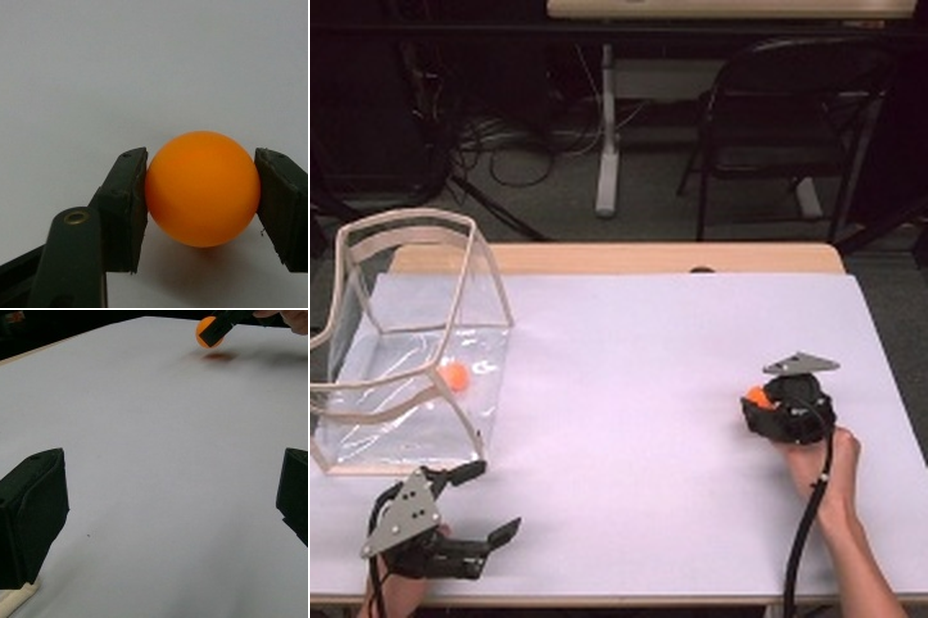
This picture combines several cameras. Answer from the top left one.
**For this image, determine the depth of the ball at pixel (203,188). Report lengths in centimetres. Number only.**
7.7

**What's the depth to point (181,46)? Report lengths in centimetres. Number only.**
18.0

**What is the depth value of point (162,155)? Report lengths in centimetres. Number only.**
8.5

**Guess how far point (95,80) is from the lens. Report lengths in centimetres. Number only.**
16.8

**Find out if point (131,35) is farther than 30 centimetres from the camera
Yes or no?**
no

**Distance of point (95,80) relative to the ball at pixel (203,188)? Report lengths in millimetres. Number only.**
115

